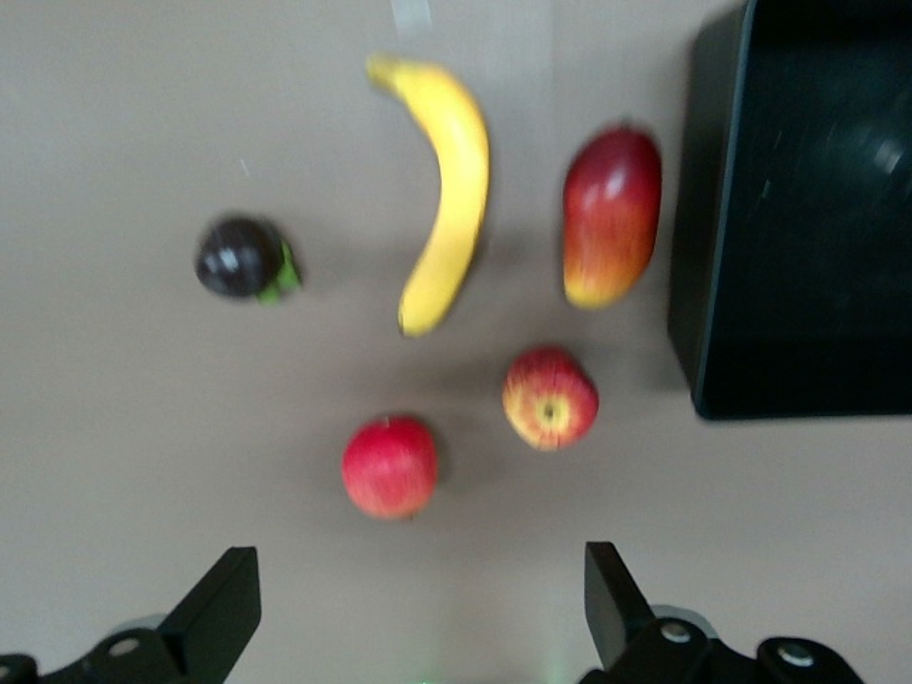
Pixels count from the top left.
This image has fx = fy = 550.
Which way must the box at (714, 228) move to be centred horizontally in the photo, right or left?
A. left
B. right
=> A.
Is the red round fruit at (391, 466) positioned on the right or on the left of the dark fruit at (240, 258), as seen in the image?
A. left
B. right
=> B.
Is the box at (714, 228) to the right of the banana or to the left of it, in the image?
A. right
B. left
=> A.
